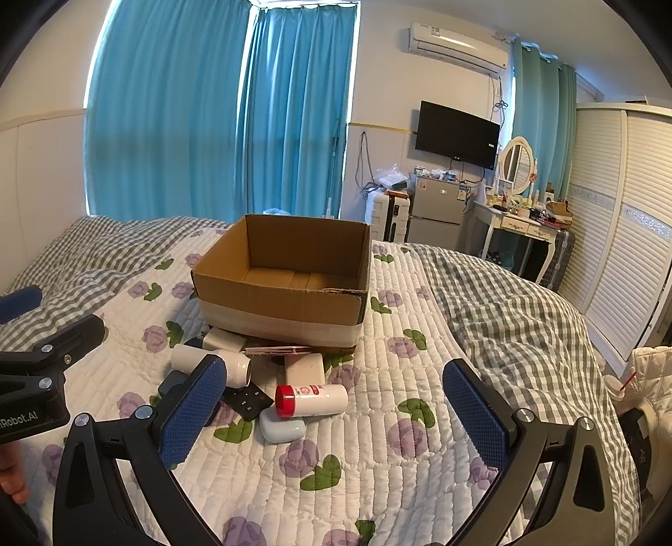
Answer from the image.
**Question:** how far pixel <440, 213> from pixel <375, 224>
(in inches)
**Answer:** Approx. 19.2 in

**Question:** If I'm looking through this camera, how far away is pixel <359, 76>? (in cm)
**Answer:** Approx. 170.8 cm

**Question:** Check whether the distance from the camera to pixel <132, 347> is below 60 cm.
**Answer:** Yes

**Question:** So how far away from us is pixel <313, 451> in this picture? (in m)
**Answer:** Approx. 0.221 m

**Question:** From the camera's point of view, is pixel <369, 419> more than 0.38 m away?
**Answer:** No

